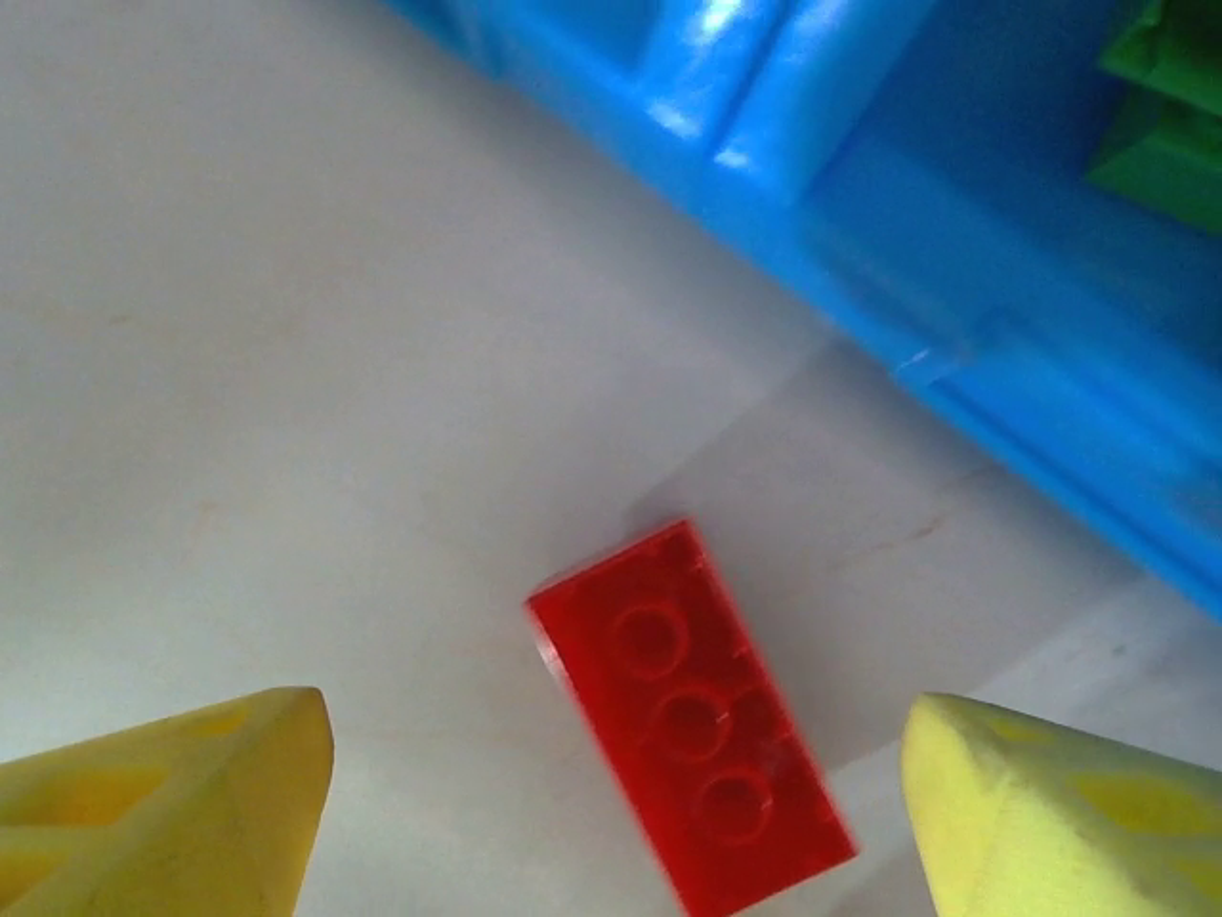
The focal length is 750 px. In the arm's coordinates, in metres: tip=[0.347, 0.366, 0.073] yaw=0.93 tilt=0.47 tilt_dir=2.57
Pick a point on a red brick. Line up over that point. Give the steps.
Red brick: pixel (692, 715)
Going straight down, the gripper lands at: (623, 661)
Offset right in the picture ≈ 0.011 m
Offset up in the picture ≈ -0.010 m
Picture right, in the arm's axes = (cos(yaw), sin(yaw)) = (cos(0.93), sin(0.93)) = (0.598, 0.802)
Picture up, in the arm's axes = (-sin(yaw), cos(yaw)) = (-0.802, 0.598)
Move = offset right × picture right + offset up × picture up = 0.011 × (0.598, 0.802) + (-0.010) × (-0.802, 0.598) = (0.015, 0.003) m
Target = tip + move = (0.347, 0.366) + (0.015, 0.003) = (0.362, 0.369) m
Distance to move = √(0.015² + 0.003²) = 0.015 m
Lined up already (within 0.02 m)? 0.015 < 0.02, so yes
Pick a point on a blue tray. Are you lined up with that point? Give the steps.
Blue tray: pixel (993, 325)
Going straight down, the gripper lands at: (623, 661)
Offset right in the picture ≈ 0.045 m
Offset up in the picture ≈ 0.050 m
Picture right, in the arm's axes = (cos(yaw), sin(yaw)) = (cos(0.93), sin(0.93)) = (0.598, 0.802)
Picture up, in the arm's axes = (-sin(yaw), cos(yaw)) = (-0.802, 0.598)
Move = offset right × picture right + offset up × picture up = 0.045 × (0.598, 0.802) + 0.050 × (-0.802, 0.598) = (-0.013, 0.066) m
Target = tip + move = (0.347, 0.366) + (-0.013, 0.066) = (0.334, 0.432) m
Distance to move = √((-0.013)² + 0.066²) = 0.067 m
Lined up (within 0.02 m)? 0.067 ≥ 0.02, so no
